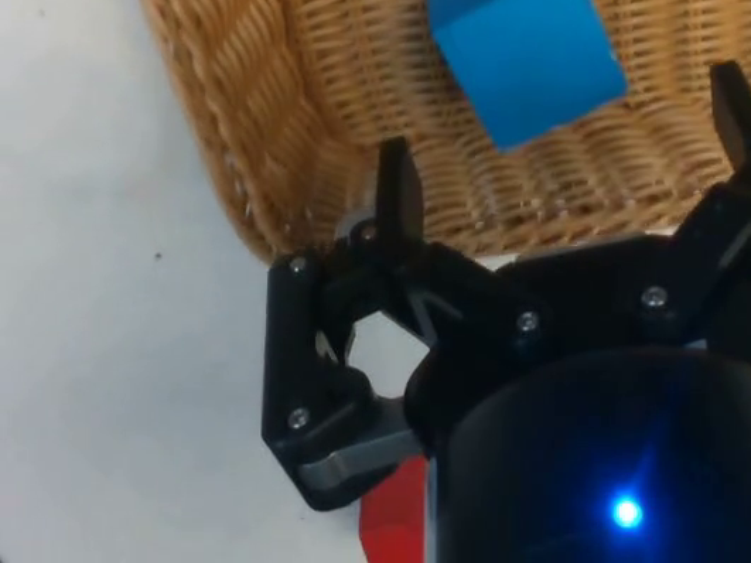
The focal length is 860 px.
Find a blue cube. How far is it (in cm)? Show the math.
Position in the image: (525, 31)
Endpoints: (453, 74), (592, 4)
Size in the image = √((592 − 453)² + (74 − 4)²) = 156 px
True size ≈ 4.8 cm
Distance = focal length × true size / size in the image = 860 × 4.8 / 156 = 26.5 cm
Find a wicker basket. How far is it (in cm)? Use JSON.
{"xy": [197, 55], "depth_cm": 27.2}
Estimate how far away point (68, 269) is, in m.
0.388
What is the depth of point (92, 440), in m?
0.447
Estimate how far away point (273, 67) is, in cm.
31.5
